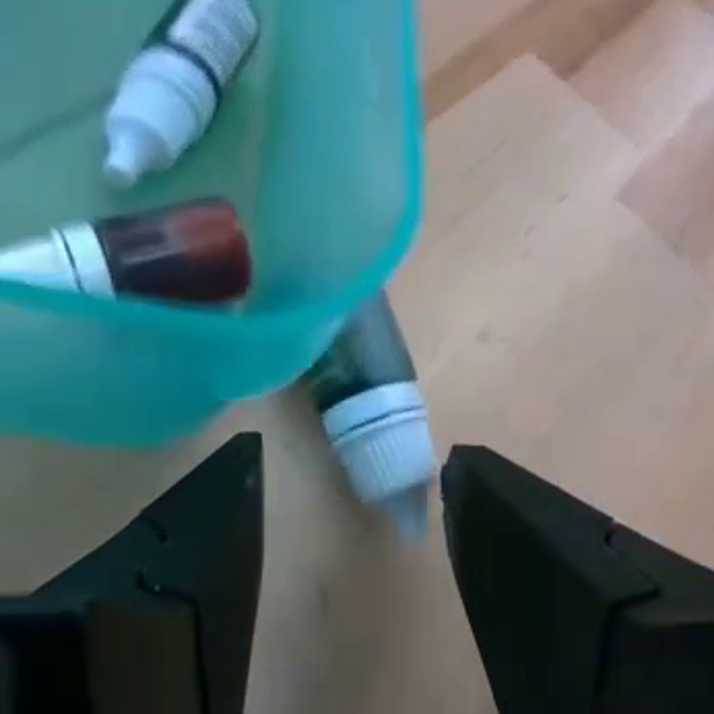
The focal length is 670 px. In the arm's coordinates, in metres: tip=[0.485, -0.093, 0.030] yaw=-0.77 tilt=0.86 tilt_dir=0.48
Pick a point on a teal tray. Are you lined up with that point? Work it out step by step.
Teal tray: at (50, 364)
Spot straight below the gripper: (360, 467)
Error right in the image ≈ -0.049 m
Error up in the image ≈ 0.002 m
Image right, in the arm's axes = (cos(yaw), sin(yaw)) = (cos(-0.77), sin(-0.77)) = (0.718, -0.696)
Image up, in the arm's axes = (-sin(yaw), cos(yaw)) = (0.696, 0.718)
Move = error right × image right + error up × image up = -0.049 × (0.718, -0.696) + 0.002 × (0.696, 0.718) = (-0.034, 0.036) m
Goal = tip + move = (0.485, -0.093) + (-0.034, 0.036) = (0.451, -0.057) m
Length of the move = √((-0.034)² + 0.036²) = 0.050 m
Lined up (within 0.02 m)? 0.050 ≥ 0.02, so no
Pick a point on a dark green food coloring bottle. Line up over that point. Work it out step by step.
Dark green food coloring bottle: at (370, 393)
Spot straight below the gripper: (360, 467)
Error right in the image ≈ 0.001 m
Error up in the image ≈ 0.012 m
Image right, in the arm's axes = (cos(yaw), sin(yaw)) = (cos(-0.77), sin(-0.77)) = (0.718, -0.696)
Image up, in the arm's axes = (-sin(yaw), cos(yaw)) = (0.696, 0.718)
Move = error right × image right + error up × image up = 0.001 × (0.718, -0.696) + 0.012 × (0.696, 0.718) = (0.009, 0.008) m
Goal = tip + move = (0.485, -0.093) + (0.009, 0.008) = (0.494, -0.085) m
Length of the move = √(0.009² + 0.008²) = 0.012 m
Lined up before moving (within 0.02 m)? 0.012 < 0.02, so yes
